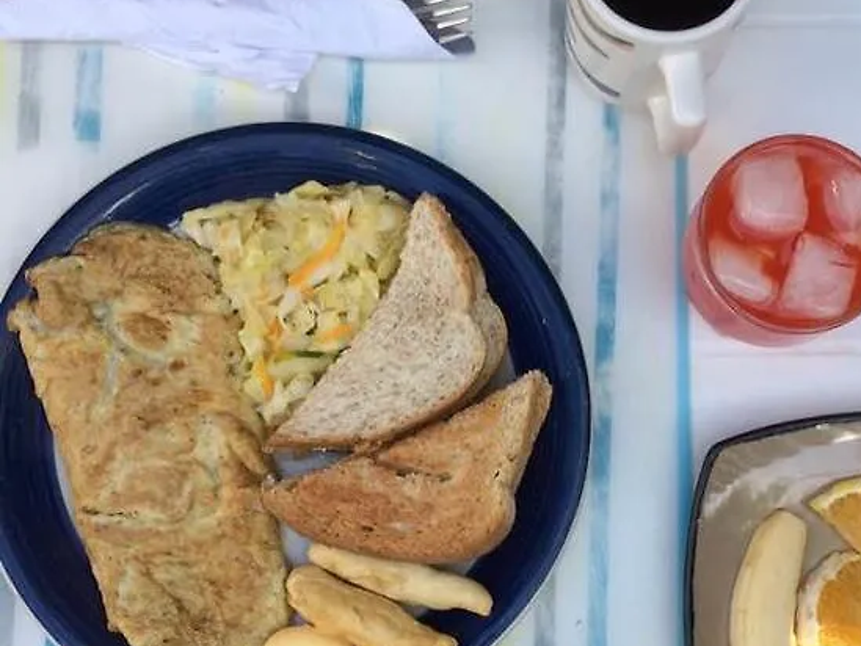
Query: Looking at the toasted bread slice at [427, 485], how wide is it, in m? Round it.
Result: Approximately 0.06 m.
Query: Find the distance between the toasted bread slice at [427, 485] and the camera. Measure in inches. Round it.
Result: Roughly 31 in from the viewpoint.
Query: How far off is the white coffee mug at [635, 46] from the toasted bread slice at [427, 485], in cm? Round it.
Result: Approximately 20 cm.
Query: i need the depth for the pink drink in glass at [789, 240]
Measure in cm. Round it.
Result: 79 cm, roughly.
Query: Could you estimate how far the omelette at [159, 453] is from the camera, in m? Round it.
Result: Roughly 0.80 m from the viewpoint.
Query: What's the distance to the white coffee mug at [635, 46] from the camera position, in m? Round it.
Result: About 0.76 m.
